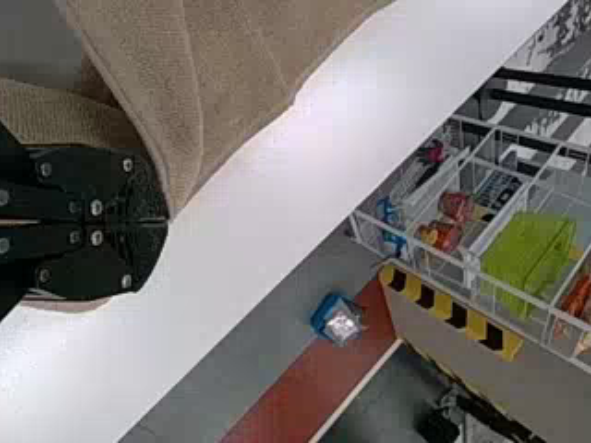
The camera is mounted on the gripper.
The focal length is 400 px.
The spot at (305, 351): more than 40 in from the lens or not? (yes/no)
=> Yes.
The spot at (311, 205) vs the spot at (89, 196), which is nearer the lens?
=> The spot at (89, 196).
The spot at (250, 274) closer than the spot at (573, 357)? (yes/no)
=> Yes.
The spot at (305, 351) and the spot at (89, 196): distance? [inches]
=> Approximately 85.1 in.
